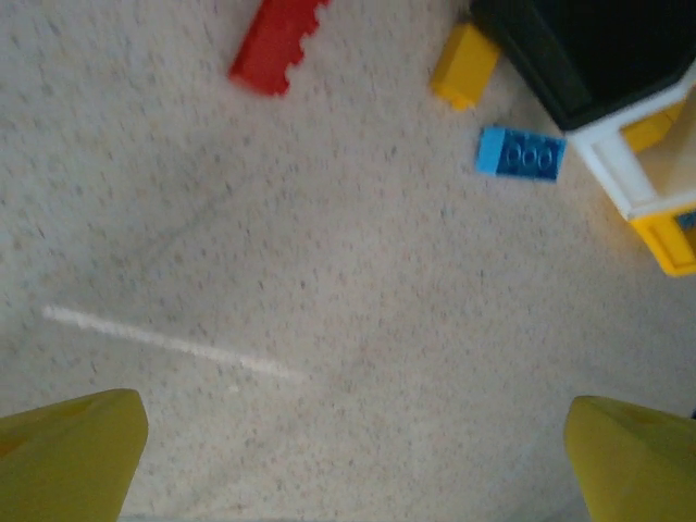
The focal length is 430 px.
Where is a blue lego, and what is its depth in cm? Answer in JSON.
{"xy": [513, 152], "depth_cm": 29.3}
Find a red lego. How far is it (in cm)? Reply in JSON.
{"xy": [272, 48], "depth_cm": 19.4}
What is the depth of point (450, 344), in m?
0.360
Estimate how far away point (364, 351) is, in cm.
32.1
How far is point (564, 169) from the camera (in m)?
0.349
